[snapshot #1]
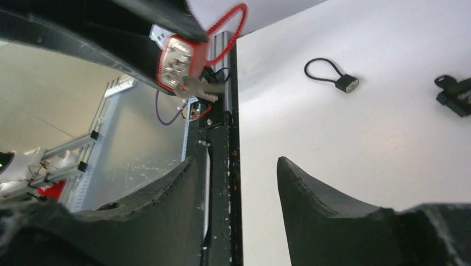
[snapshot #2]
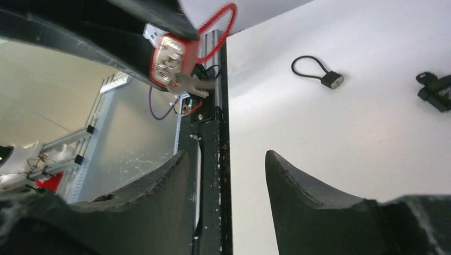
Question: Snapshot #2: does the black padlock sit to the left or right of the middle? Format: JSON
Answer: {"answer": "right"}

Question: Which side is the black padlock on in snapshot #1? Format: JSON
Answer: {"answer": "right"}

